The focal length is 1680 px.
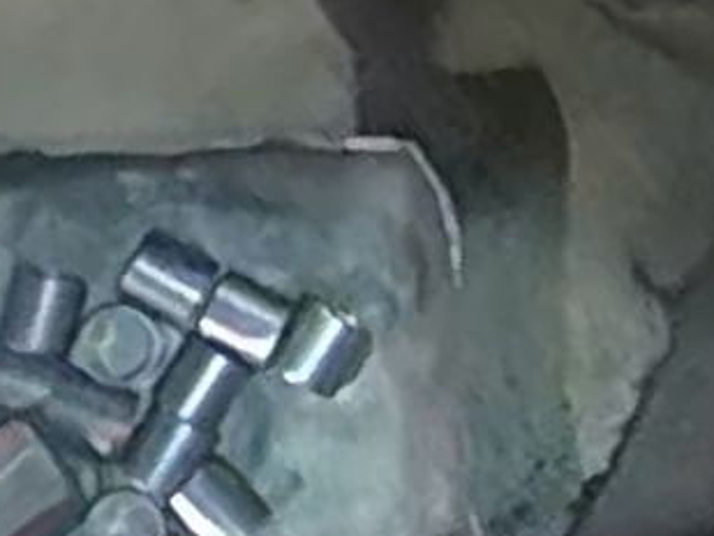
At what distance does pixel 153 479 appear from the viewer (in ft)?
1.801

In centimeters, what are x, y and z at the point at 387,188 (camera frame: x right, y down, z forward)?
(1.0, -2.6, 55.8)

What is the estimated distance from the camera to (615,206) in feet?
1.941

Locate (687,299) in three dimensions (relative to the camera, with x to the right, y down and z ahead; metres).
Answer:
(0.114, 0.011, 0.575)

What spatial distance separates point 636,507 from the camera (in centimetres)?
55.6

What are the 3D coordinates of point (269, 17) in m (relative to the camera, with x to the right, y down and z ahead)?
(-0.032, -0.092, 0.619)

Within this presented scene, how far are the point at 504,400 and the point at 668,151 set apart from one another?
106 mm

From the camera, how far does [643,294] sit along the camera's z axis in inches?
22.85

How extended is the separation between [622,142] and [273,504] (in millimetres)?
177

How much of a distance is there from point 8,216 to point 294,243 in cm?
9.9

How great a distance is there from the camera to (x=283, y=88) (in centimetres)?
61.4

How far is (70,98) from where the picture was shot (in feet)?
2.031

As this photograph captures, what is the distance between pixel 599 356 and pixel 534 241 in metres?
0.048

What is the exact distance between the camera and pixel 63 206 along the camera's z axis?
575 millimetres

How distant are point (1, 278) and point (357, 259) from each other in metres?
0.121

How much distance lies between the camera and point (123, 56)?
62.2 centimetres

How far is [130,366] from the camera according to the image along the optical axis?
57.4 cm

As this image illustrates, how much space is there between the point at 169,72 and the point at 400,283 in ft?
0.415
